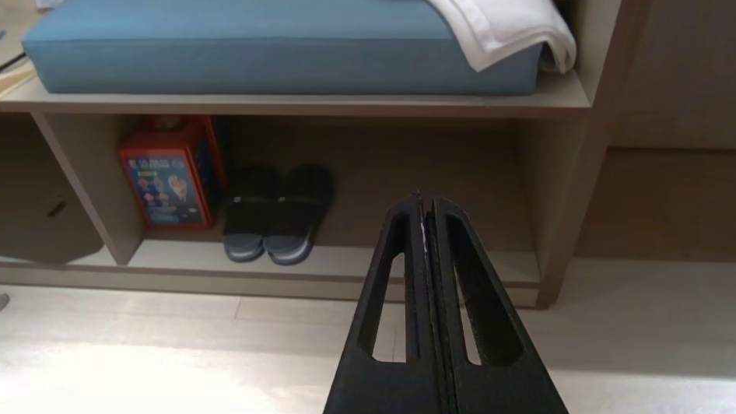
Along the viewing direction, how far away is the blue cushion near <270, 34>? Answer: approx. 27.1 in
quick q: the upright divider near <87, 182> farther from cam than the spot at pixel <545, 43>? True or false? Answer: true
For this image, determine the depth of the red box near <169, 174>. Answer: approx. 37.7 in
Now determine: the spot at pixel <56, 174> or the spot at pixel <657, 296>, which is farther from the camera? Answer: the spot at pixel <56, 174>
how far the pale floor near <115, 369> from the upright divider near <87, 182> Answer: approx. 13.0 in
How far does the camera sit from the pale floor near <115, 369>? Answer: approx. 35.1 in
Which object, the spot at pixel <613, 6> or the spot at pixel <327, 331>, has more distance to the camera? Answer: the spot at pixel <327, 331>
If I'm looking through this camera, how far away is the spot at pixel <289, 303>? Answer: approx. 38.4 in
